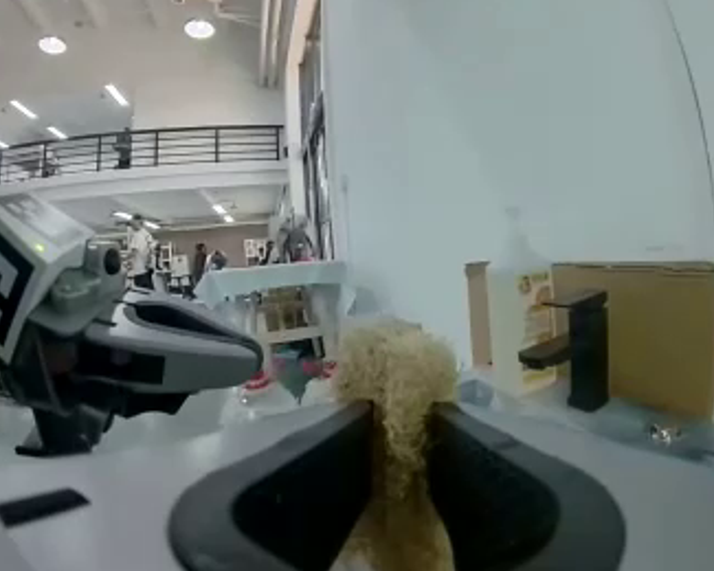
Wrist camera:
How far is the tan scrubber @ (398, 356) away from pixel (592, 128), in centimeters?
About 58 centimeters apart.
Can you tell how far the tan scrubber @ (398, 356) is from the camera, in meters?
Looks like 0.11 meters.
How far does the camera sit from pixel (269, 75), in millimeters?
It's roughly 5186 millimeters from the lens.
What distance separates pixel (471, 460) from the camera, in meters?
Depth: 0.08 meters.
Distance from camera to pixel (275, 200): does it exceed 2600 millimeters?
yes
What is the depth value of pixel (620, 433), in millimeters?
The depth is 330 millimeters.
